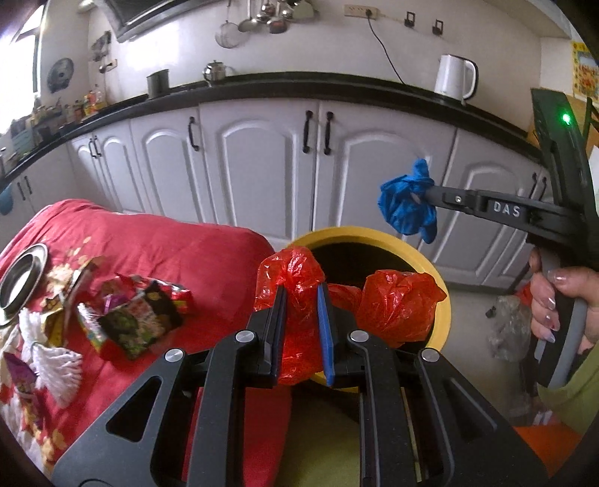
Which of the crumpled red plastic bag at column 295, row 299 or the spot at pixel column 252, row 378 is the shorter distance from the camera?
The spot at pixel column 252, row 378
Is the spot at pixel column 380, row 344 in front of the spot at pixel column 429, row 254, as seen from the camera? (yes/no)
Yes
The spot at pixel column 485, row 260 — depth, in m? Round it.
~0.72 metres
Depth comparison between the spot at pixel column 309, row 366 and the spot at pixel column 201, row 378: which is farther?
The spot at pixel column 309, row 366
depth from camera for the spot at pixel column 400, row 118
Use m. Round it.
~0.52 metres
